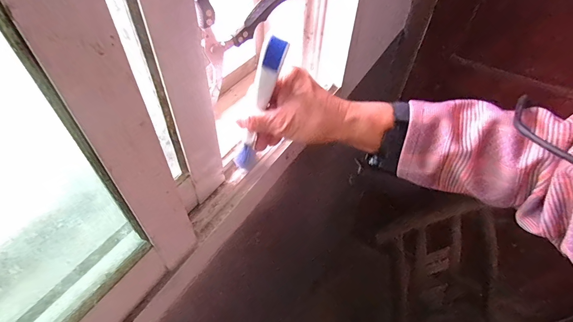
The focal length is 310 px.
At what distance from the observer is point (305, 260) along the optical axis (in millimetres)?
1346

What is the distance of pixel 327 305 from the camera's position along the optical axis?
129.2cm

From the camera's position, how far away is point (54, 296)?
0.189 m

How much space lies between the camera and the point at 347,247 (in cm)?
133.9

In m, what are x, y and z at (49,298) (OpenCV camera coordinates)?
(-0.142, 0.082, 0.186)

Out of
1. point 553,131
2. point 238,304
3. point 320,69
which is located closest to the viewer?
point 553,131

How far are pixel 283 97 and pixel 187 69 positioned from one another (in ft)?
0.310

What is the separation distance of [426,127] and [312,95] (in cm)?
10.2

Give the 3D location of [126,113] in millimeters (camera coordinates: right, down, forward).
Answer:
(-84, -25, 164)

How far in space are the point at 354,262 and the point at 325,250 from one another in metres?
0.130

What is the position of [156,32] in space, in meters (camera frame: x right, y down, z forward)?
(-0.084, -0.083, 0.199)

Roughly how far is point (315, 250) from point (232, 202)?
1.094m

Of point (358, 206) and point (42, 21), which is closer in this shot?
point (42, 21)

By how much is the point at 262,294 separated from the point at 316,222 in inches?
14.86

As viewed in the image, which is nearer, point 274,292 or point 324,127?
point 324,127

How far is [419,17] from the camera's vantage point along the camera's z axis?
68.9 centimetres

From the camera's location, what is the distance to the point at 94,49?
135 millimetres

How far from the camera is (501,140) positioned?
25.5 centimetres

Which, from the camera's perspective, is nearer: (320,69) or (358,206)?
(320,69)

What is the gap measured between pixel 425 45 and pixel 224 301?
1.131 meters

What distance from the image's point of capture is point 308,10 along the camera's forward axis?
42.8cm

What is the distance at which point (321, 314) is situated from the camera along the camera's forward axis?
4.190 feet

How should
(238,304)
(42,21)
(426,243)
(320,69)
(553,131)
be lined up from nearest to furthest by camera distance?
(42,21) < (553,131) < (320,69) < (426,243) < (238,304)
